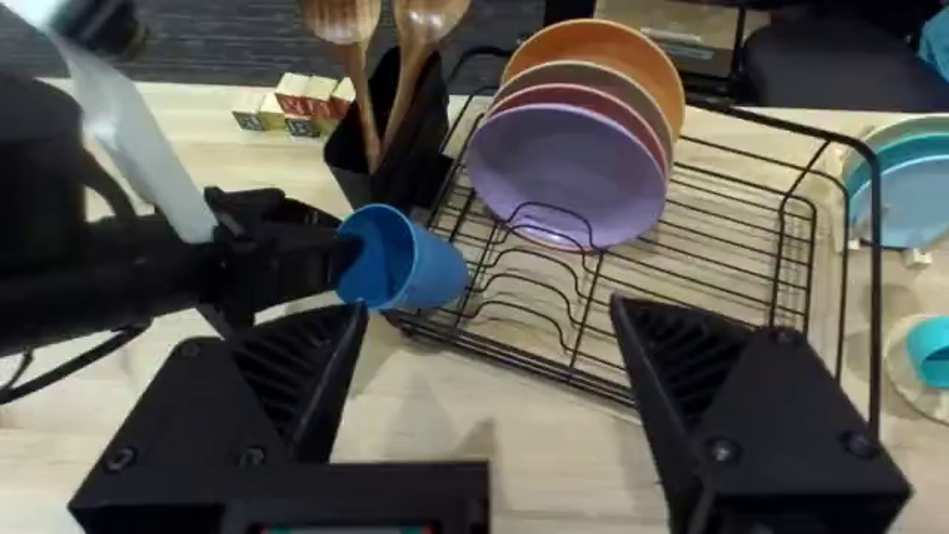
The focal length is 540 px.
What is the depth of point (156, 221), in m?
0.29
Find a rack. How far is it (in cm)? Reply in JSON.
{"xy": [739, 258], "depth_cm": 54.3}
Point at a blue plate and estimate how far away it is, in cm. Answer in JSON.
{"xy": [914, 157], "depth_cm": 47.3}
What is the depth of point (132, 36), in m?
0.24
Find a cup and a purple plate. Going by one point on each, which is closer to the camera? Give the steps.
Cup: at (420, 260), depth: about 36.6 cm
Purple plate: at (565, 172), depth: about 48.3 cm
Compare the depths: 36.6 < 48.3
Answer: cup
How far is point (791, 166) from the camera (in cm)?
56.1
